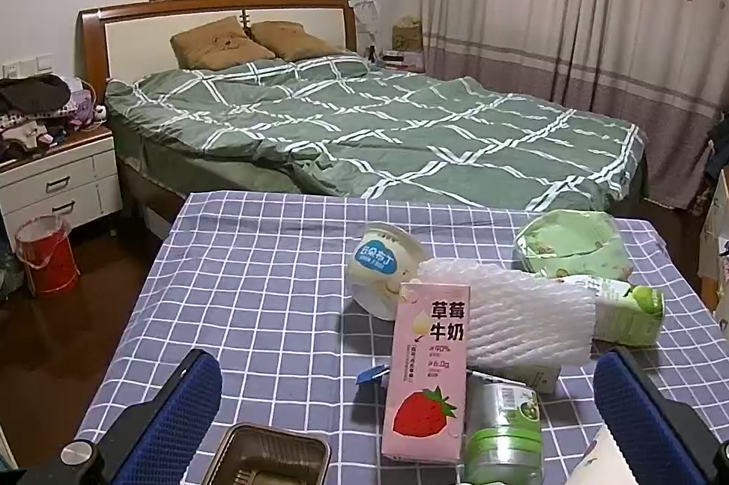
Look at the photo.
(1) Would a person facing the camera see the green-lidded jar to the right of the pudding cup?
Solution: no
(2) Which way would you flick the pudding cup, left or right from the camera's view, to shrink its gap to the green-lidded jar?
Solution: right
